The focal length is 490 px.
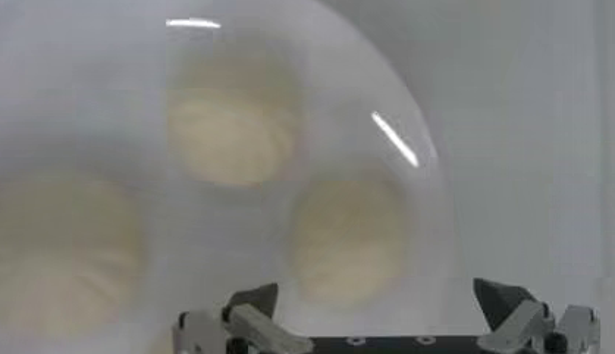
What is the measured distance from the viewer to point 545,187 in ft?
1.313

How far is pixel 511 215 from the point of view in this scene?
383mm

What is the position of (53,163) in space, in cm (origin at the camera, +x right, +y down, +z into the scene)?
(-12.9, -0.7, 26.1)

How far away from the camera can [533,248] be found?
1.275 ft

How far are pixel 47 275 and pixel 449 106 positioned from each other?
0.287 meters

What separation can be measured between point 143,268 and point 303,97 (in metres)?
0.138

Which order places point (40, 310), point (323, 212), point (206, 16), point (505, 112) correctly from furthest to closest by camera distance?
point (505, 112), point (323, 212), point (206, 16), point (40, 310)

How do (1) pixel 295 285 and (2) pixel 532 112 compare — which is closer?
(1) pixel 295 285

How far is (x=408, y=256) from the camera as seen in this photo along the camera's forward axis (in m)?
0.332

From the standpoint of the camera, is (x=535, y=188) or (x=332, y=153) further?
(x=535, y=188)

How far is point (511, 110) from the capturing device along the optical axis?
1.290 feet

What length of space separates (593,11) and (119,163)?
0.446 metres

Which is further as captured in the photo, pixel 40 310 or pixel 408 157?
pixel 408 157

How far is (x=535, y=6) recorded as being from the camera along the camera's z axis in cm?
41.5

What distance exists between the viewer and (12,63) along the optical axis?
24.9 centimetres

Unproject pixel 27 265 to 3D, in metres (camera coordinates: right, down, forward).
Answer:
(-0.139, 0.044, 0.254)

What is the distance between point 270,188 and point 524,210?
222 mm

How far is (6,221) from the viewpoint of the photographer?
0.251 meters

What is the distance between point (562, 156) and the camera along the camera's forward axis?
0.411 meters

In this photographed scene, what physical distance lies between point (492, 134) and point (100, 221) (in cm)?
29.1

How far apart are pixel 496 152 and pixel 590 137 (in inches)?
4.73

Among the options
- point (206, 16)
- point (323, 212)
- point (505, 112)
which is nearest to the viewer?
point (206, 16)

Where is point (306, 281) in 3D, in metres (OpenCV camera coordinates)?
(0.000, 0.066, 0.308)
